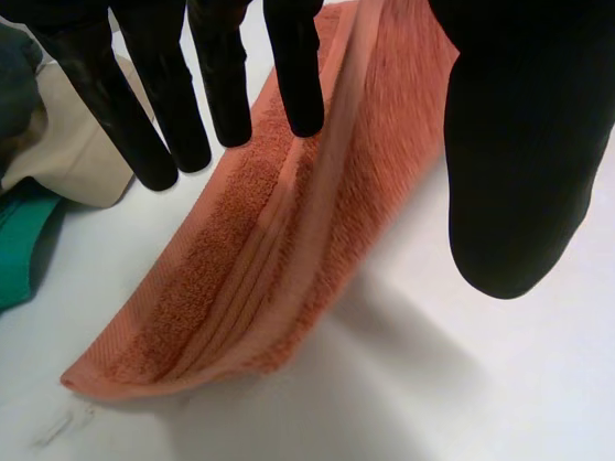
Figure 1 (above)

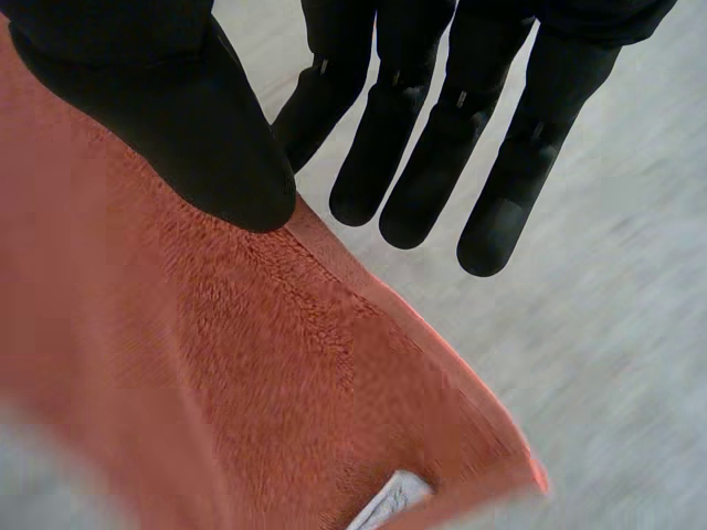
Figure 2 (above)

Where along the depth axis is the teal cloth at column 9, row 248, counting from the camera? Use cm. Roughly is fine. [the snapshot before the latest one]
22
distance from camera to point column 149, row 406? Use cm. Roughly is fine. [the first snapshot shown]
17
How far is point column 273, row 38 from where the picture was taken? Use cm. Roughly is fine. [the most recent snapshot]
64
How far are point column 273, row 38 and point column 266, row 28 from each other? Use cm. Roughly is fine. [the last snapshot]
2
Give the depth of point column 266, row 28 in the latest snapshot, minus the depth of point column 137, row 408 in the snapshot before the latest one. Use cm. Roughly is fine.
47
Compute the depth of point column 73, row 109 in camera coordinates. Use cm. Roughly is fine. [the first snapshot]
26
